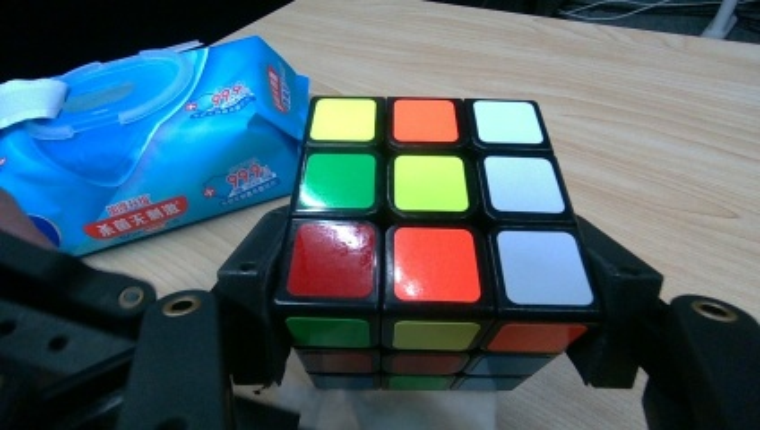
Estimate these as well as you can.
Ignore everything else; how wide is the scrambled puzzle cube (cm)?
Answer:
5.8cm.
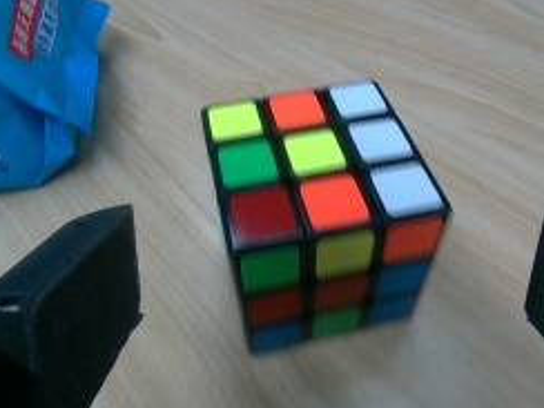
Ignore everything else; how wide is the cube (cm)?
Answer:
5.4cm.
